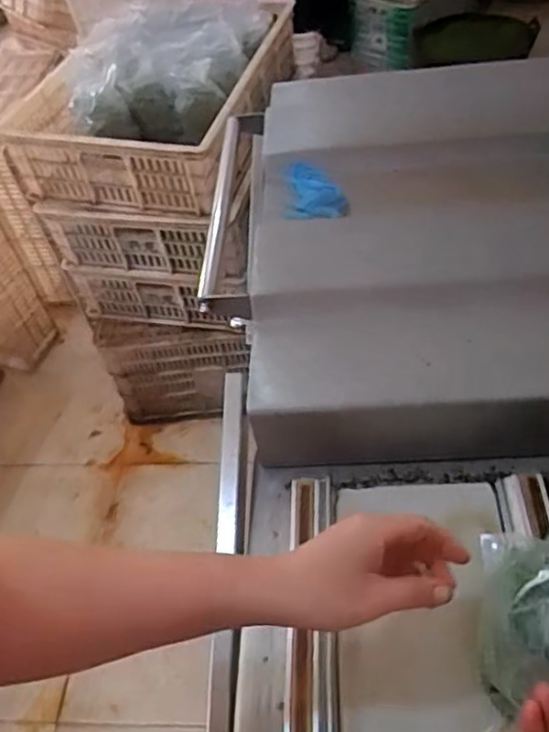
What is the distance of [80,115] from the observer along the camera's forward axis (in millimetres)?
1500

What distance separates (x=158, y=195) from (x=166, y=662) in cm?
99.5

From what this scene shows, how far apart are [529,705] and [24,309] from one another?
6.073 feet

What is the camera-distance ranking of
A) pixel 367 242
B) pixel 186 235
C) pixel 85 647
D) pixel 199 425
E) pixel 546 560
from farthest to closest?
pixel 199 425 → pixel 186 235 → pixel 367 242 → pixel 546 560 → pixel 85 647

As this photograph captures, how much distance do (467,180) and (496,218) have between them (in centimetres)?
15.4

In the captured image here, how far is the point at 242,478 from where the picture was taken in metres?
0.753

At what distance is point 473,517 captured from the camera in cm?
63.4

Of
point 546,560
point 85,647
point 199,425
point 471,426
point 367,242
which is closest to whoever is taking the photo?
point 85,647

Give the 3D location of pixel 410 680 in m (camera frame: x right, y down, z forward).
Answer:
(0.115, 0.266, 0.547)

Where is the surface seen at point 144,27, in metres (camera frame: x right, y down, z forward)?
(-0.318, -0.829, 1.617)

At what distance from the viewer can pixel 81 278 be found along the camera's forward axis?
163.1cm

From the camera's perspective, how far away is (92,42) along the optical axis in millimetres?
1571

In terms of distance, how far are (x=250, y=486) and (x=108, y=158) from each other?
0.845 metres

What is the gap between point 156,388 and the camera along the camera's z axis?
1769mm

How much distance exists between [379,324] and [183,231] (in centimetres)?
81.0

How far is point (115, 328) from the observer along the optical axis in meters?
1.729

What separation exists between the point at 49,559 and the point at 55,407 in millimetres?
1749

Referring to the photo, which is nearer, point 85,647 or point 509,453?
point 85,647

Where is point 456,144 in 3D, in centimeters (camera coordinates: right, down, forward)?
(25.5, -31.2, 90.7)

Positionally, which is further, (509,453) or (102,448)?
(102,448)

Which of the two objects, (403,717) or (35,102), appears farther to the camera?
(35,102)

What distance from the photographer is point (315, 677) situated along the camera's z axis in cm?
55.0

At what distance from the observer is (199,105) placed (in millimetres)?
1470
